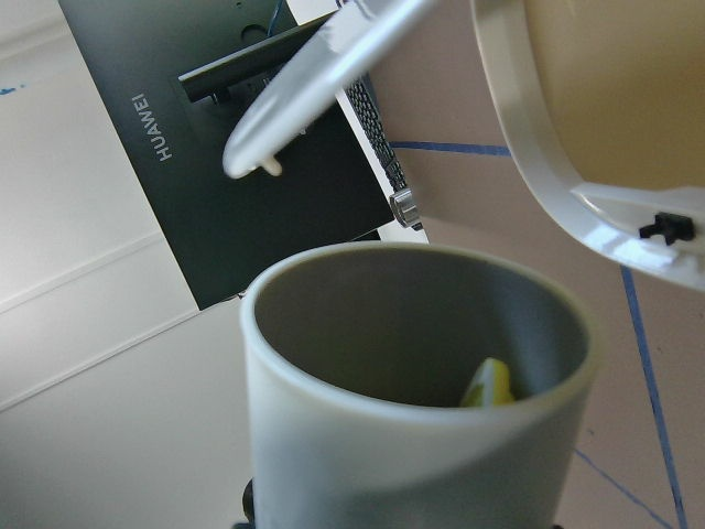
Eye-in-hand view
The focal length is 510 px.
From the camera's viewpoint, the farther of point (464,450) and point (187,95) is point (187,95).
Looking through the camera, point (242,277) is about 719 millimetres away.
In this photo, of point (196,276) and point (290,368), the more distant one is point (196,276).
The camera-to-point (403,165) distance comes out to 720 millimetres.
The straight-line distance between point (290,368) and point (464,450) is 34 millimetres.
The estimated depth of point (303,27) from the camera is 696 millimetres.
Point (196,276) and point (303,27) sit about 372 millimetres from each other.
